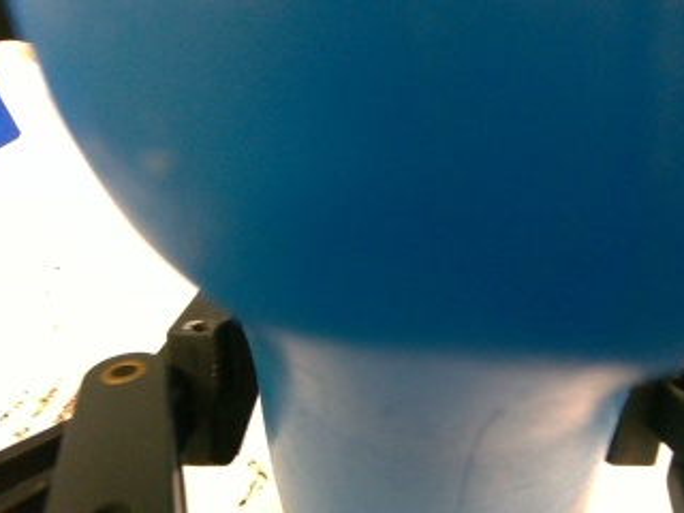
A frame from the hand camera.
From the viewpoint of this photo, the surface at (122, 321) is 205 mm away.
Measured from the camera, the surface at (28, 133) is 347 mm away.
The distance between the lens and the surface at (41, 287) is 224 mm.
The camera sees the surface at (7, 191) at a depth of 290 mm.
